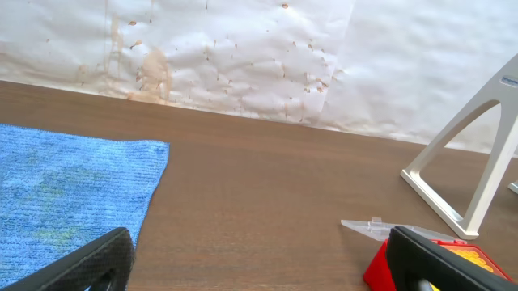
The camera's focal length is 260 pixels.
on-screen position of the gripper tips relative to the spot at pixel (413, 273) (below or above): above
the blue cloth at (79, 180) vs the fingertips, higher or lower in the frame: higher
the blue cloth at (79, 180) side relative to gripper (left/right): left
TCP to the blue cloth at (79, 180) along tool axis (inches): 7.7
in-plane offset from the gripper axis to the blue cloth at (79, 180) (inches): 9.3 left, 4.5 down
